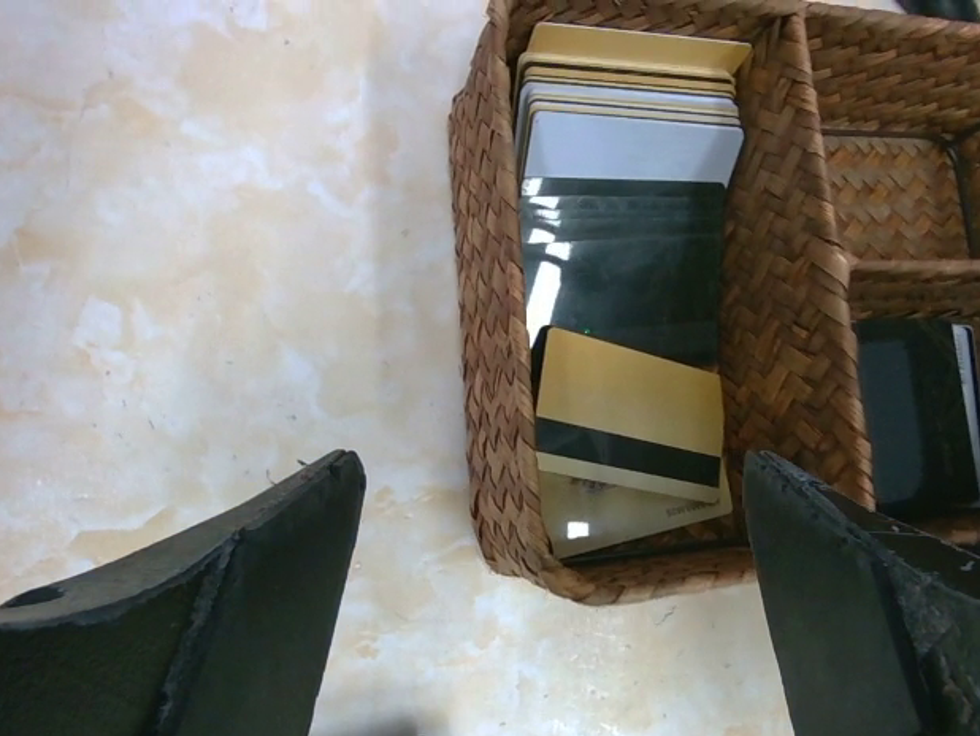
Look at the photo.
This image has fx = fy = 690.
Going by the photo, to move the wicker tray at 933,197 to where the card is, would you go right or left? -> left
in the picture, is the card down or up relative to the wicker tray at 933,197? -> down
